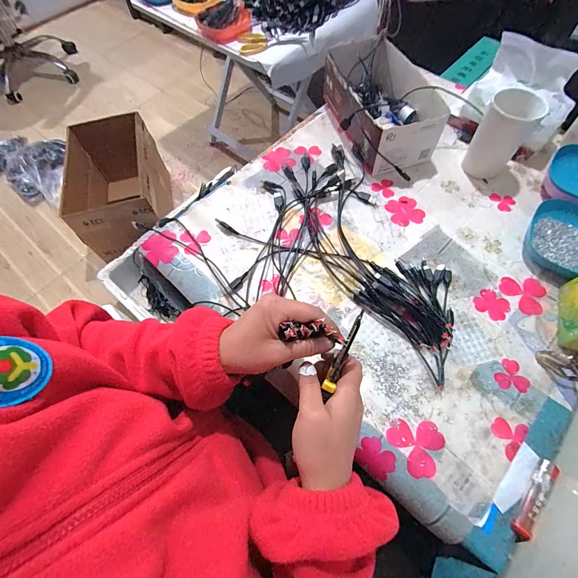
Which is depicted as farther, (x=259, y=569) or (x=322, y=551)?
(x=259, y=569)

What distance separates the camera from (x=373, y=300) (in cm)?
44.3

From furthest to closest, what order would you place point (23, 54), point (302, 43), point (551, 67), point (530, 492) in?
point (23, 54), point (302, 43), point (551, 67), point (530, 492)

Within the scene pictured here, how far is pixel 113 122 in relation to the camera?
1094 mm

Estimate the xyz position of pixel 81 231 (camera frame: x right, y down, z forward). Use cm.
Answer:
(-63.0, -17.6, 93.4)

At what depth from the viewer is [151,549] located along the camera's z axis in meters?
0.19

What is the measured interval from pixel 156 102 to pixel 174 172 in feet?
1.79

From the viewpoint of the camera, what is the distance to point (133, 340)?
325 mm

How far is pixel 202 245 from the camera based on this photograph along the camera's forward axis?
509 millimetres

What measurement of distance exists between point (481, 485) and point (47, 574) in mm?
393

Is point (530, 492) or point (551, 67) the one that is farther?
point (551, 67)

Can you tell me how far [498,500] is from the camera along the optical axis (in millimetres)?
338

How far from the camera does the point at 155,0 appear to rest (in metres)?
0.90

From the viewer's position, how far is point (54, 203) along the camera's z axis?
123.1 cm

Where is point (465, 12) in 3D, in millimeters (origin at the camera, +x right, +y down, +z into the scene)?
(485, -761, 847)

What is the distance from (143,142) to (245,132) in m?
0.49

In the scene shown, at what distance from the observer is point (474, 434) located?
1.207 feet

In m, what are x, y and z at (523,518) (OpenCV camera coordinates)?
(0.248, 0.243, 0.326)

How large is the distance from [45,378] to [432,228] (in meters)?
0.53

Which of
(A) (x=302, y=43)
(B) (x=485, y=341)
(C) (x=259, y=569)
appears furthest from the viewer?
(A) (x=302, y=43)

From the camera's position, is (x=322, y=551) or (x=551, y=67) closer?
(x=322, y=551)

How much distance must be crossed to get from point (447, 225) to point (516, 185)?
15.3cm

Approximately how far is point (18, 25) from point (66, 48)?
42.1 centimetres
